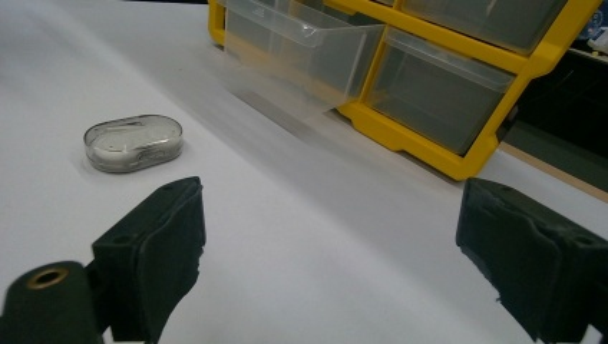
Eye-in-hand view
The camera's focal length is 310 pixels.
How far does the camera sit from the drawer located at (301, 55)? Reply in plain English. -> Around 24.5 cm.
What distance separates the oval case located at (134, 144) from the drawer located at (301, 55)? Reply in plain English. -> Roughly 13.9 cm.
Is the oval case located at (134, 144) more distant from the camera than 30 cm? Return a boolean. -> false
In terms of depth, which comes first from the camera: the point at (69, 313) or the point at (403, 56)? Reply in plain English. -> The point at (69, 313), I think.
